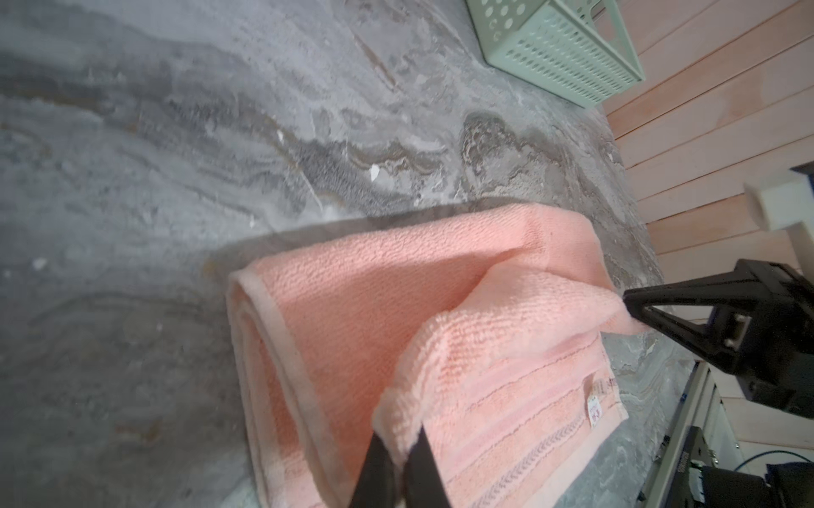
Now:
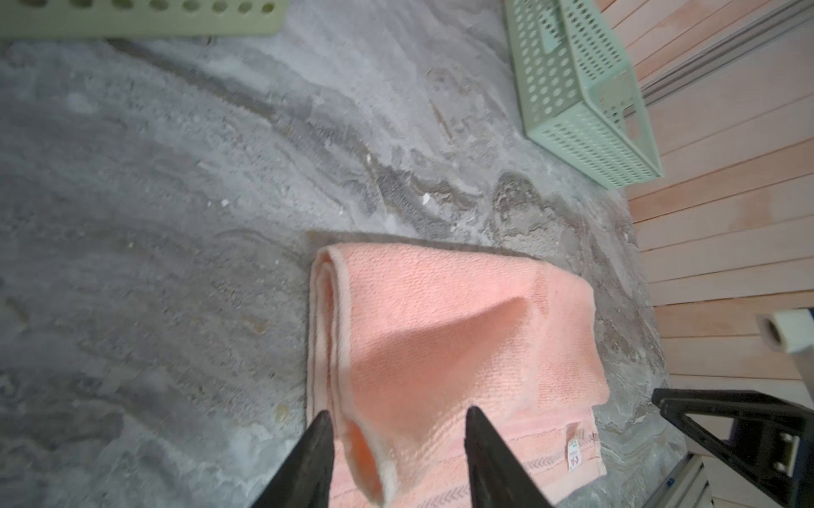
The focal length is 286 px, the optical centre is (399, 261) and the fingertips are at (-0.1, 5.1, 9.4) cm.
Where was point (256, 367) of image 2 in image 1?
[157, 494]
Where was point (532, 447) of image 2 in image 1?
[551, 420]
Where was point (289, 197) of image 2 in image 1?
[160, 223]
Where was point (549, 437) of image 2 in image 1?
[567, 402]
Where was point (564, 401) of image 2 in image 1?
[577, 355]
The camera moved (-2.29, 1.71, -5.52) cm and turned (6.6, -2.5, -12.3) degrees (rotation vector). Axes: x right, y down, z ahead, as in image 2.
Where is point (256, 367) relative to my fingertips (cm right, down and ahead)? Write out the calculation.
Match in image 1: (157, 494)
Lens distortion: small
Corrected for the turn = (157, 494) rotated by (-6.6, 2.5, 12.3) degrees = (107, 481)
Shift in x = 107 − 256 = -149 px
Pixels from centre = 107 − 399 = -292 px
Depth = (focal length × move right − pixels from centre × move ahead) / shift = (286 × (-2.29) − (-292) × (-5.52)) / (-149) = (-654.94 − 1611.84) / (-149) = -2266.78 / (-149) = 15.2 cm
Right of the camera ≈ -7.6 cm
Down from the camera ≈ 5.3 cm
From the fingertips = (right, down, depth) − fingertips = (-7.6, 5.3, 15.2) − (-0.1, 5.1, 9.4) = (-7.5, 0.2, 5.8) cm
If I closed now, would that point be between the fingertips? no
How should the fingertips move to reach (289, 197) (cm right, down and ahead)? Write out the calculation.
Match in image 1: (160, 223)
Lens distortion: small
Corrected for the turn = (160, 223) rotated by (-6.6, 2.5, 12.3) degrees = (194, 211)
Shift in x = 194 − 289 = -95 px
Pixels from centre = 194 − 399 = -205 px
Depth = (focal length × move right − pixels from centre × move ahead) / shift = (286 × (-2.29) − (-205) × (-5.52)) / (-95) = (-654.94 − 1131.6) / (-95) = -1786.54 / (-95) = 18.8 cm
Right of the camera ≈ -7.2 cm
Down from the camera ≈ -3.9 cm
From the fingertips = (right, down, depth) − fingertips = (-7.2, -3.9, 18.8) − (-0.1, 5.1, 9.4) = (-7.1, -9.0, 9.4) cm
If I closed now, would that point be between the fingertips? no
